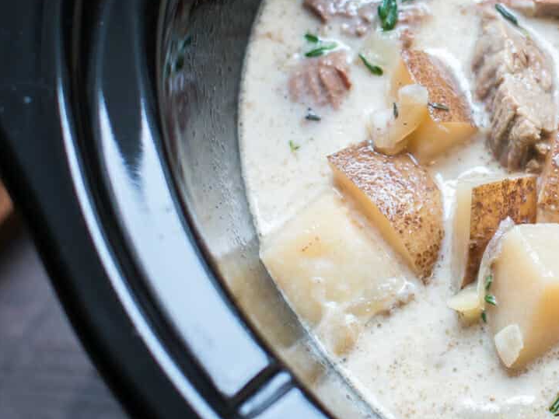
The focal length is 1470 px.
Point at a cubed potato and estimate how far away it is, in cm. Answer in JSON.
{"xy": [333, 270], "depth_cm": 25.9}
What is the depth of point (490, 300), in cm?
25.6
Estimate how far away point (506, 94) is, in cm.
26.0
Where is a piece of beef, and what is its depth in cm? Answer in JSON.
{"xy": [514, 92], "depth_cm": 26.0}
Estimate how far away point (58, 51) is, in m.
0.23
